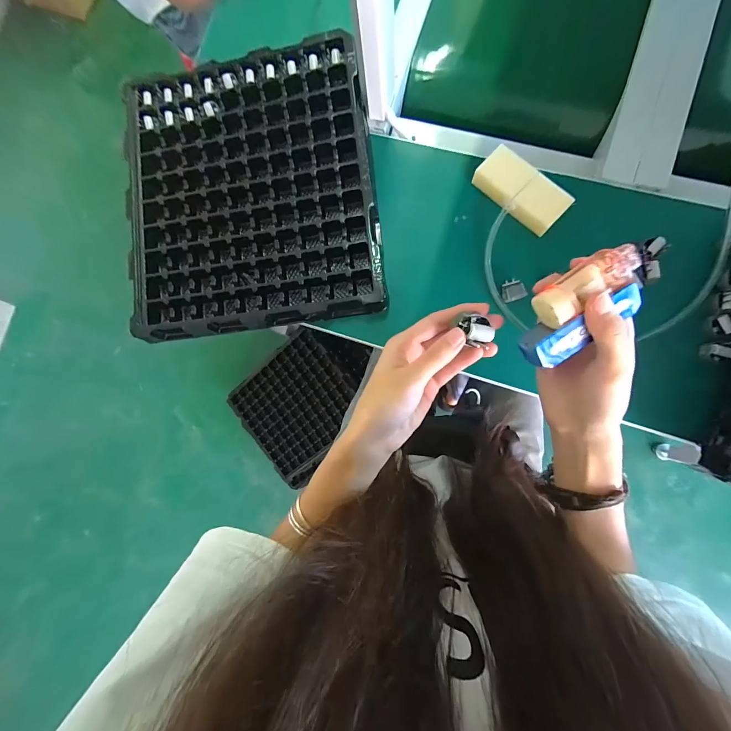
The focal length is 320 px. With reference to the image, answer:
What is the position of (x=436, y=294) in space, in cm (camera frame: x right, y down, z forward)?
(9.7, -9.7, 44.3)

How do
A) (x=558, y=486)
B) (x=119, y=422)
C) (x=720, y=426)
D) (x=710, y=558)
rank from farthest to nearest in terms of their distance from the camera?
(x=119, y=422)
(x=710, y=558)
(x=720, y=426)
(x=558, y=486)

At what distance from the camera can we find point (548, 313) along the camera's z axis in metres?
0.222

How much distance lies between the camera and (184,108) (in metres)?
0.479

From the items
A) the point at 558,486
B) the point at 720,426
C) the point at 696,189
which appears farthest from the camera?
the point at 696,189

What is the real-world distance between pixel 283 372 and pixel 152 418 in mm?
681

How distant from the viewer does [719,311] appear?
0.380m

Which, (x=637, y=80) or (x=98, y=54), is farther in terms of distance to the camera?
(x=98, y=54)

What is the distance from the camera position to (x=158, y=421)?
1302 millimetres

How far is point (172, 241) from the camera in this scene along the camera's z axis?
0.477m

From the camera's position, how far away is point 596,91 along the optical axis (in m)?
0.454

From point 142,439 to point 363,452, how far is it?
1.381m

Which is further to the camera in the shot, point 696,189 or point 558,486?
point 696,189

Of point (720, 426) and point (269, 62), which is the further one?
point (269, 62)

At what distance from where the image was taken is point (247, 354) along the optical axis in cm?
121.3

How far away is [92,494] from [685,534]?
2148 mm

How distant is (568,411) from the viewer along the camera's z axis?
0.846 ft

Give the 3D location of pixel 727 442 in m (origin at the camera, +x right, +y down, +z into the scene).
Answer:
(0.389, 0.083, 0.346)

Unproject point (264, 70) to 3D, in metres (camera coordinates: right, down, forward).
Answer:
(-0.148, -0.431, 0.470)

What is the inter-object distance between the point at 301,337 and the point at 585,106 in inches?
31.53

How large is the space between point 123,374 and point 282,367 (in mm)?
763

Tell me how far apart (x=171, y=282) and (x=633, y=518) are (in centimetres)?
154.1

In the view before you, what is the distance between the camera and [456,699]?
0.172 m
